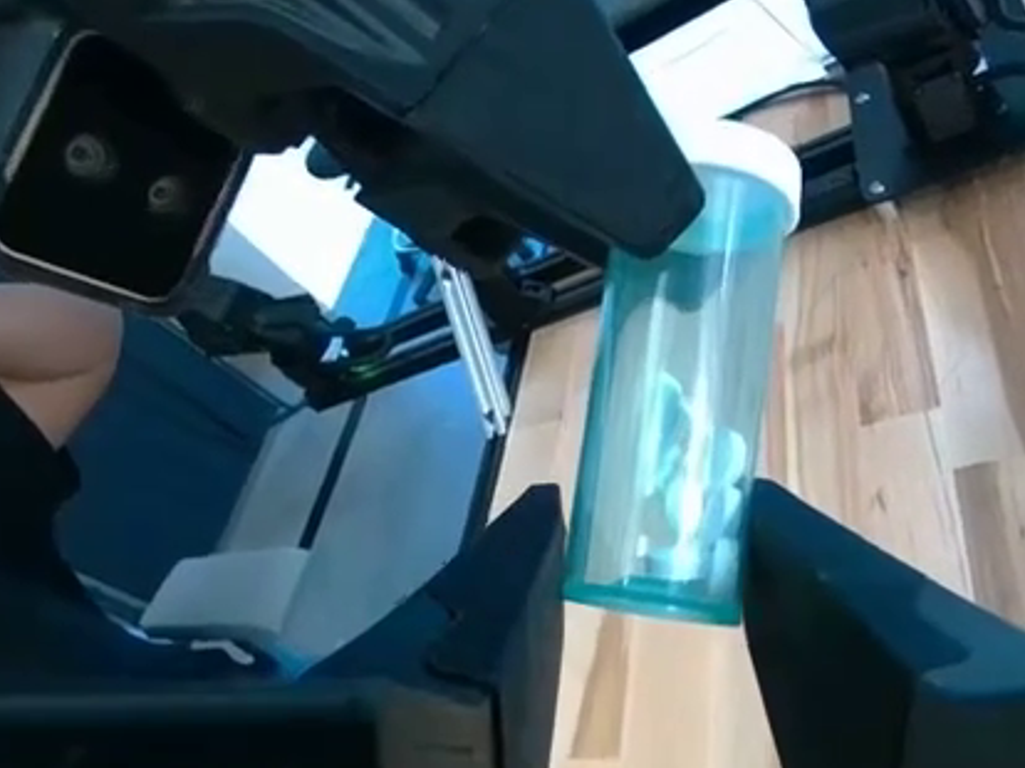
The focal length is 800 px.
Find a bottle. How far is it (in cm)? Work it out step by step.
Position in the image: (677, 402)
Edge pixels: (647, 612), (720, 122)
Size in pixels = √((720 - 647)² + (612 - 122)²) = 495 px
Real size ≈ 6.6 cm
Distance from the camera = focal length × real size / size in pixels = 800 × 6.6 / 495 = 10.7 cm
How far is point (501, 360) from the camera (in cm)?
68.5
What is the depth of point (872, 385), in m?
0.459
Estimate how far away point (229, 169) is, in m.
0.142
